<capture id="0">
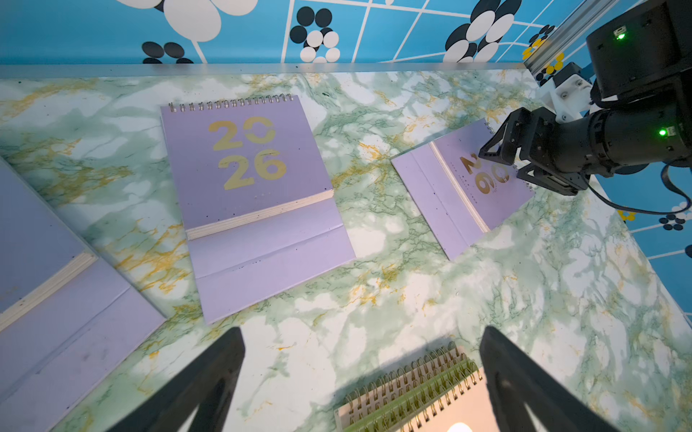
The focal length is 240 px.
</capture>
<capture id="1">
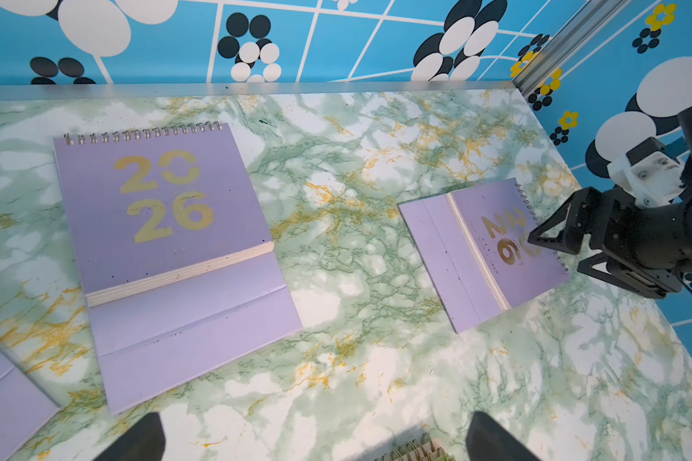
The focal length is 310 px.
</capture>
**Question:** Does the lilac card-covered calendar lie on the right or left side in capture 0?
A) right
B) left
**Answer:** A

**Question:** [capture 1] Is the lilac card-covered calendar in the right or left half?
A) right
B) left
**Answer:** A

